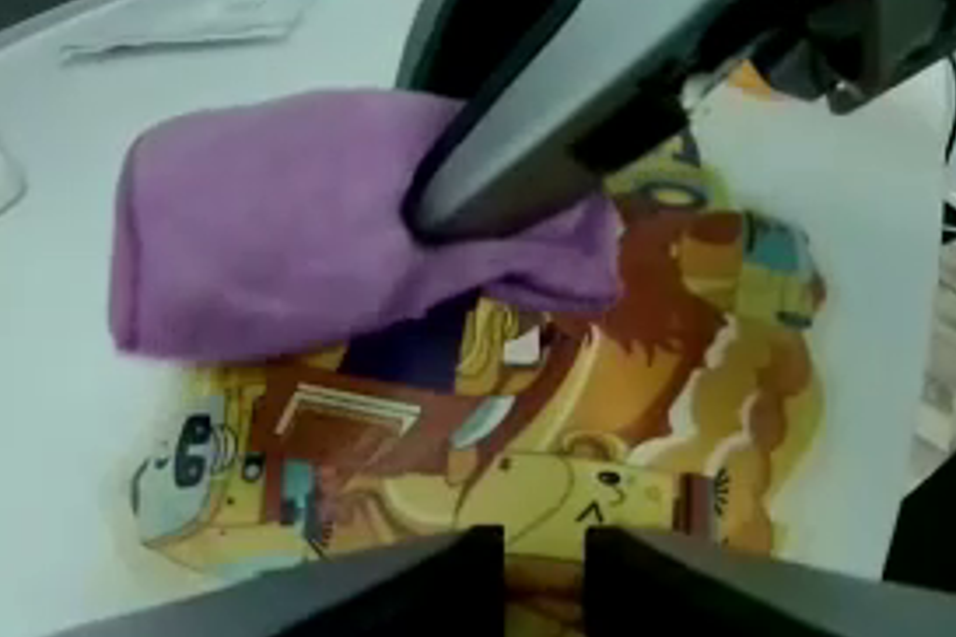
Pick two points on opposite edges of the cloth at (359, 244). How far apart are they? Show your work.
True size ≈ 6.7 cm
Opposite edges: (338, 92), (372, 331)
Size in pixels = √((372 - 338)² + (331 - 92)²) = 241 px
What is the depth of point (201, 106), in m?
0.233
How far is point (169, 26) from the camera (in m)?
0.287
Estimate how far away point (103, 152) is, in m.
0.203
